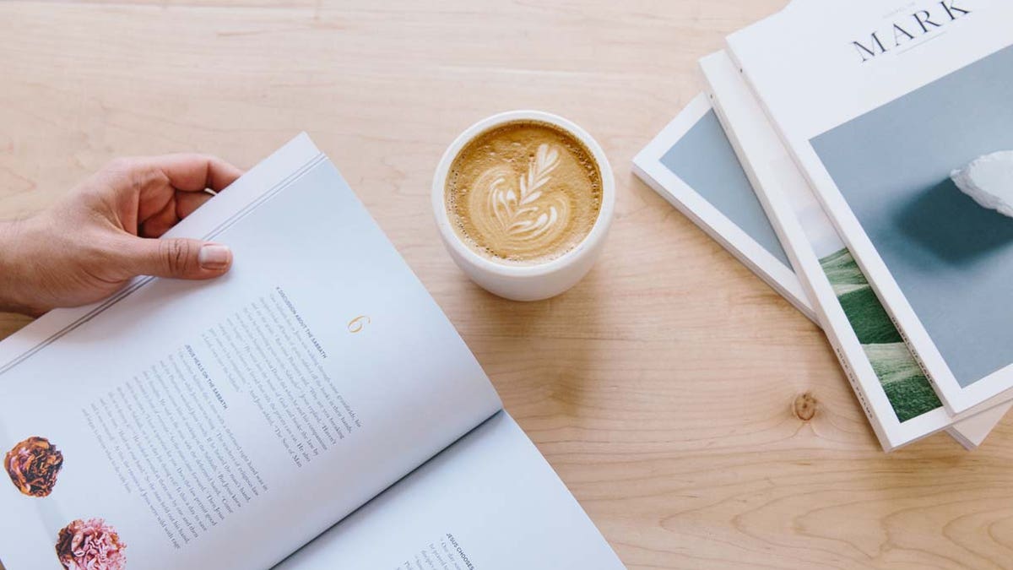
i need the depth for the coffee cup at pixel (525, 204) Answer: 54.1 centimetres
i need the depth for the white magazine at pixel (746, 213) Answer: 58.6 centimetres
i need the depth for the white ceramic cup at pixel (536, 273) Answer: 51.7 centimetres
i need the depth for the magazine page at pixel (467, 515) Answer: 53.8 centimetres
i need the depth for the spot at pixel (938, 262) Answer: 55.2 centimetres
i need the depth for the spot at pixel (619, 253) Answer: 59.5 centimetres
